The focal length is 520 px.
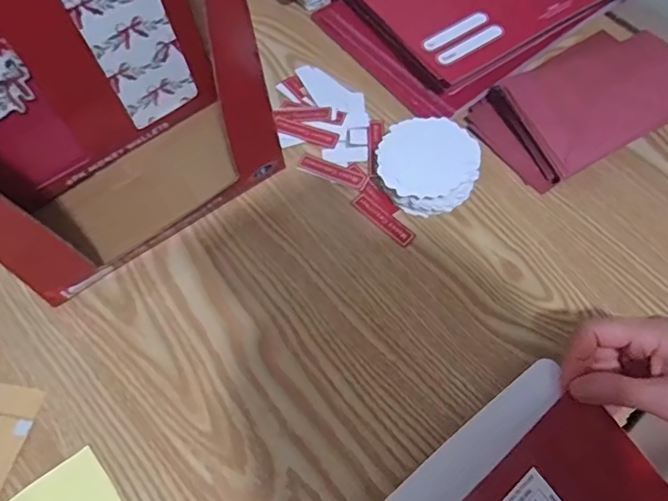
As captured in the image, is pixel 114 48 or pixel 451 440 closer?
pixel 451 440

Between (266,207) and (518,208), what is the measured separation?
0.20 metres

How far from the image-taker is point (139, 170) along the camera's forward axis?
0.43 meters

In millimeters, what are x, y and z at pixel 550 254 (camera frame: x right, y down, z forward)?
(165, 3, 378)

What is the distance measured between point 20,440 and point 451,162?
34.2 cm

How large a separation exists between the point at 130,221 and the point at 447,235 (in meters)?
0.24

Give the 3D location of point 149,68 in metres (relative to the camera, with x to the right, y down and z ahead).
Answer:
(-0.131, -0.131, 0.407)

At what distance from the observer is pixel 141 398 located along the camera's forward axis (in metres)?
0.35

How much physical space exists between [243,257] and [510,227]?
0.673 ft

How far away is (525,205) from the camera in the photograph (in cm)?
40.0

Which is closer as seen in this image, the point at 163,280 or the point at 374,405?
the point at 374,405

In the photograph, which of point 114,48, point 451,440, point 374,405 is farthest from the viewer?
point 114,48

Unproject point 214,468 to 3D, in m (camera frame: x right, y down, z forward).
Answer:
(-0.073, 0.136, 0.326)

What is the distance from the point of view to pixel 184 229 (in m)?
0.41

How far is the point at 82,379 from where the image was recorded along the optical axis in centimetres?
36.2

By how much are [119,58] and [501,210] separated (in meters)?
0.30

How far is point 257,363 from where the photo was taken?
357 millimetres

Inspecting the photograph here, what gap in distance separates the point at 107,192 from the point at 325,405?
234 millimetres

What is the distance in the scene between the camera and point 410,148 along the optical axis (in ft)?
1.30

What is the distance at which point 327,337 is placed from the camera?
14.28 inches

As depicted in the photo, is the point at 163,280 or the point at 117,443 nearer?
the point at 117,443

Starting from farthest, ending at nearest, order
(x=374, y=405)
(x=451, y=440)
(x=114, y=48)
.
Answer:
(x=114, y=48)
(x=374, y=405)
(x=451, y=440)

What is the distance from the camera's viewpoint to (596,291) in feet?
1.18
